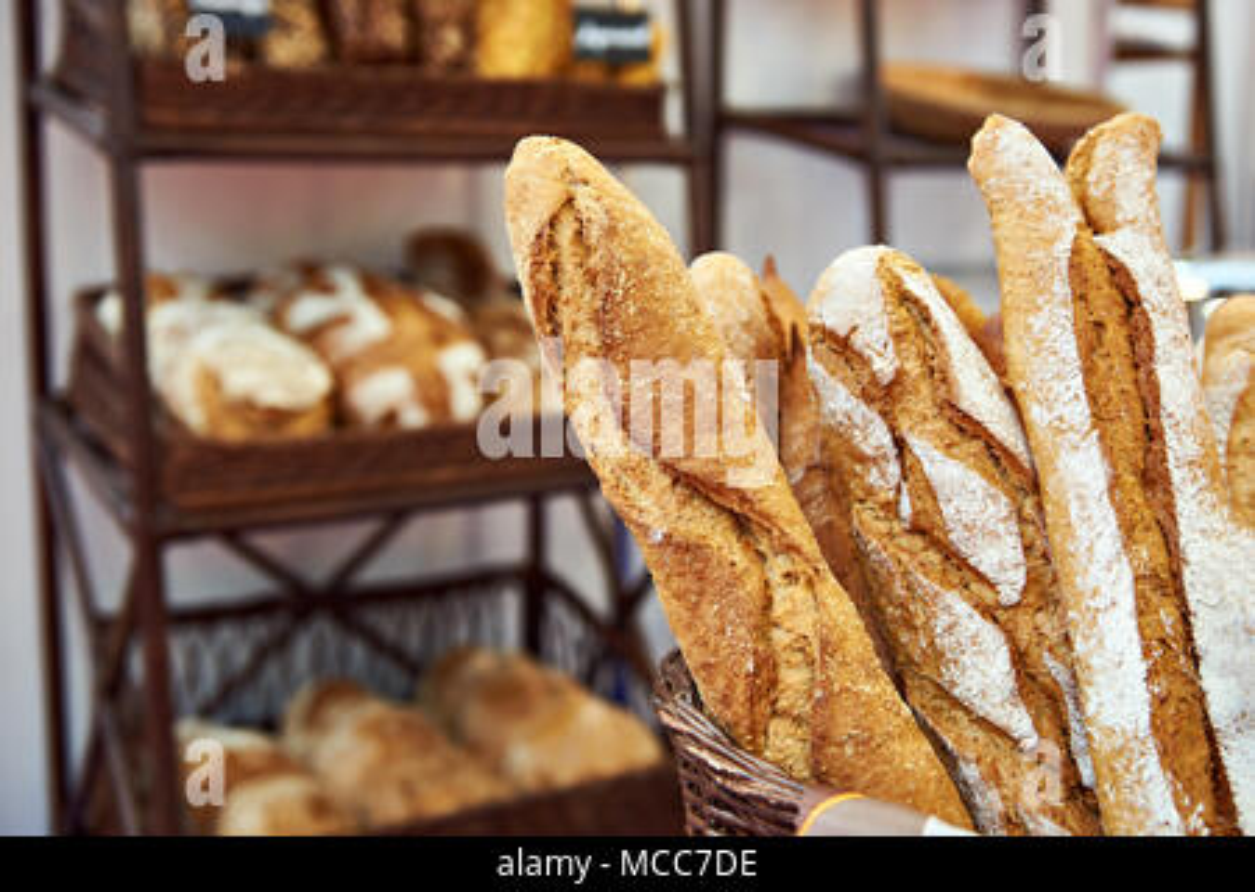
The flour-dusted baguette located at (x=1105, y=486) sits 0.968 m from the camera.
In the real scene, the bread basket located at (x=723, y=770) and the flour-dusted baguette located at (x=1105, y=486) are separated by 0.239 m, point to point.
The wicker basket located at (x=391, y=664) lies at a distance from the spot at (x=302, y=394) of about 0.517 m.
